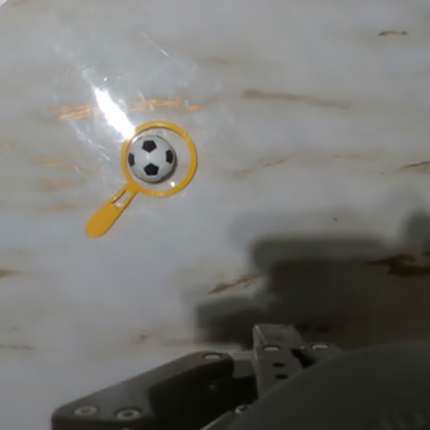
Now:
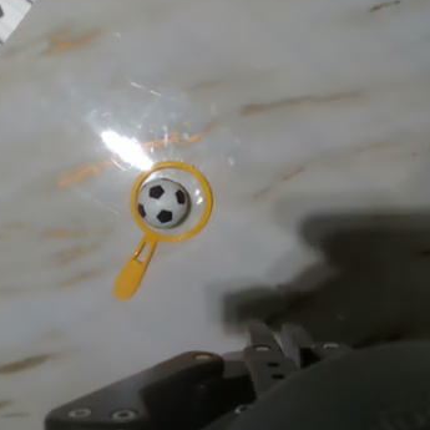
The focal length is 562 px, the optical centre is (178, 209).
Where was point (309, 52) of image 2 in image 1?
[316, 58]
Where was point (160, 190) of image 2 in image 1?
[152, 145]
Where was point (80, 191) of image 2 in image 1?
[77, 128]
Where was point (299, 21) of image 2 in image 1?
[314, 27]
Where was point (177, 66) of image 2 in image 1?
[195, 38]
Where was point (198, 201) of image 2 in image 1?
[184, 165]
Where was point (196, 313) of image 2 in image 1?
[155, 266]
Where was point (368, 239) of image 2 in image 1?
[324, 238]
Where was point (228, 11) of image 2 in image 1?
[254, 1]
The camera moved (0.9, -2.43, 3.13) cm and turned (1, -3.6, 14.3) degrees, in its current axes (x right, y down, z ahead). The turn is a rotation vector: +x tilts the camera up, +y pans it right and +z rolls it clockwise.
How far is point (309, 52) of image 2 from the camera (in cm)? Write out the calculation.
Match in image 1: (316, 58)
Lens distortion: small
Corrected for the turn = (316, 58) rotated by (-1, 3.6, -14.3) degrees = (312, 32)
Parallax in y = 32 - 52 = -20 px
Pixels from centre = 32 - 209 = -177 px
Depth = (focal length * move down - pixels from centre * move ahead) / parallax = (562 * (-2.43) - (-177) * 3.13) / (-20) = (-1365.66 - (-554.01)) / (-20) = -811.65 / (-20) = 40.6 cm
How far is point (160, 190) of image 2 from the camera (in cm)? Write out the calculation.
Match in image 1: (152, 145)
Lens distortion: small
Corrected for the turn = (152, 145) rotated by (-1, 3.6, -14.3) degrees = (173, 159)
Parallax in y = 159 - 190 = -31 px
Pixels from centre = 159 - 209 = -50 px
Depth = (focal length * move down - pixels from centre * move ahead) / parallax = (562 * (-2.43) - (-50) * 3.13) / (-31) = (-1365.66 - (-156.5)) / (-31) = -1209.16 / (-31) = 39.0 cm
